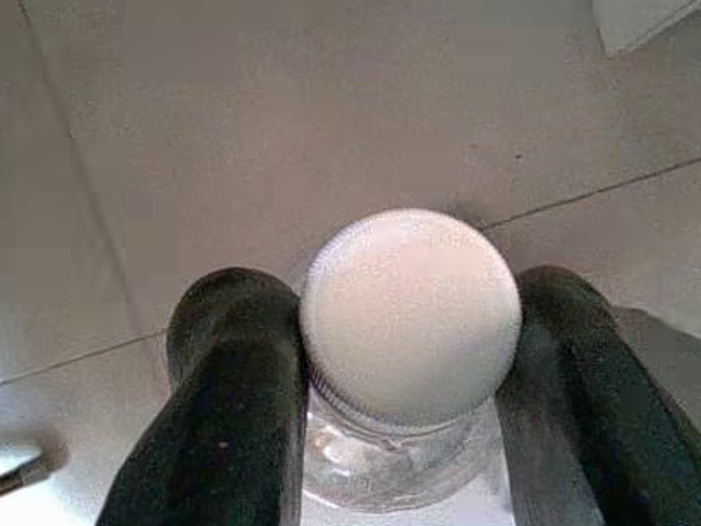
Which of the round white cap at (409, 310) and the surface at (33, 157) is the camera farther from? surface at (33, 157)
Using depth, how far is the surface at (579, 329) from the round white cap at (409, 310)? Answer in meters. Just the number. 0.020
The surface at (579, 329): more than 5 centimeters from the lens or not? Yes
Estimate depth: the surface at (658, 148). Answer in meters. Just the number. 0.593
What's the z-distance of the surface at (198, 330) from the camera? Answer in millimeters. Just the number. 86
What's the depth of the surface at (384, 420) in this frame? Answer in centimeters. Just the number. 8.3
